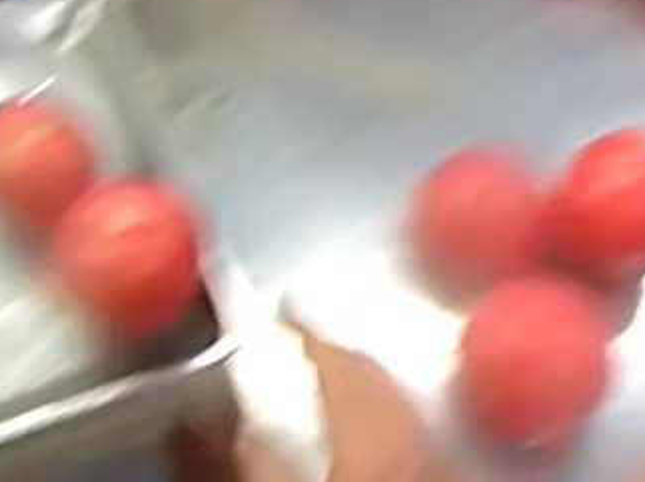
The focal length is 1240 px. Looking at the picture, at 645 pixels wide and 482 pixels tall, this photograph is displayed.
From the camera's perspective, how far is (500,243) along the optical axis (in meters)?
0.694

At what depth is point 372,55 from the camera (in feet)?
2.660

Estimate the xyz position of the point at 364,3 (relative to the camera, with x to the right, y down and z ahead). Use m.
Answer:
(0.028, -0.161, 0.830)

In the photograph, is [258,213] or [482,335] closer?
[482,335]

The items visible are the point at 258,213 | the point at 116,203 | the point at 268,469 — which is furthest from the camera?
the point at 258,213

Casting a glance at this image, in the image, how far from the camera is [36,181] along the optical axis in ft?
1.923

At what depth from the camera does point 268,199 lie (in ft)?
2.487

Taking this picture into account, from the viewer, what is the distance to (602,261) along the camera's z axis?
69.2 centimetres

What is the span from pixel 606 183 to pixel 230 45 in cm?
27.1

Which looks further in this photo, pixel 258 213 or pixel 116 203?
pixel 258 213

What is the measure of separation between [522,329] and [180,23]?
324 millimetres

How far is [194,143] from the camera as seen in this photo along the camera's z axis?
0.766 m

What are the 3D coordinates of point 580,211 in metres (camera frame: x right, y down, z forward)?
(0.144, -0.017, 0.685)

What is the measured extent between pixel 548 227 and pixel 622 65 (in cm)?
18.0

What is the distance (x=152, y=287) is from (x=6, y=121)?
0.359 feet

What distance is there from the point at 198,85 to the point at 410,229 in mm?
178

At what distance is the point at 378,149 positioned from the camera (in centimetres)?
78.5

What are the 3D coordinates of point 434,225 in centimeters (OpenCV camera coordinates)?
(6.3, -0.9, 69.5)

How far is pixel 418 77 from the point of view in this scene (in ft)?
2.635

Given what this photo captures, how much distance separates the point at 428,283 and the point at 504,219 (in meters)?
0.058

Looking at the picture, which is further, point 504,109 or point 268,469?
point 504,109

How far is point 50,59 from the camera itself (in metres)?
0.679

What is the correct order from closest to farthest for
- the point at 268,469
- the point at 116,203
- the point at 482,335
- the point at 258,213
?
1. the point at 268,469
2. the point at 116,203
3. the point at 482,335
4. the point at 258,213
